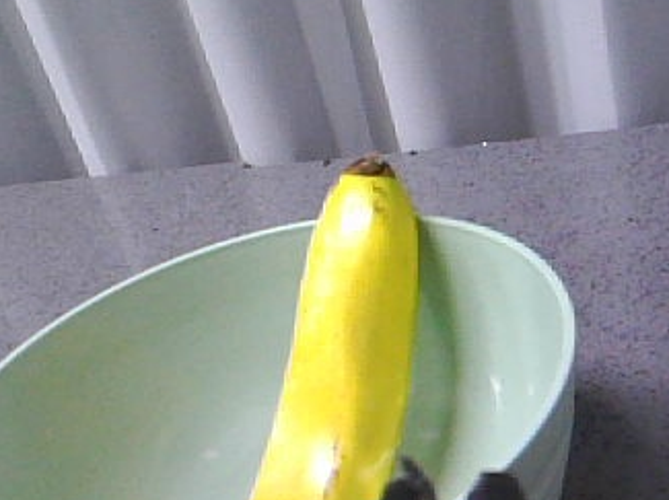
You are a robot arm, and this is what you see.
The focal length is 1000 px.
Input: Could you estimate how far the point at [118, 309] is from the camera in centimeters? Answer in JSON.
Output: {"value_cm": 38.2}
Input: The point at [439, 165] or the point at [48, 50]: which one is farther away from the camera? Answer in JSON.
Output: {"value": "point at [48, 50]"}
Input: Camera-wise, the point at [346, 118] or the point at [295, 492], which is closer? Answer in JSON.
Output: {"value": "point at [295, 492]"}
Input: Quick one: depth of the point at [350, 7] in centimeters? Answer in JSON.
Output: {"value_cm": 69.1}
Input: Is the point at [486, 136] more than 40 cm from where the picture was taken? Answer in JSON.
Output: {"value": true}
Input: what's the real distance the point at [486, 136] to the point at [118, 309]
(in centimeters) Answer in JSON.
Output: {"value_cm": 38.3}
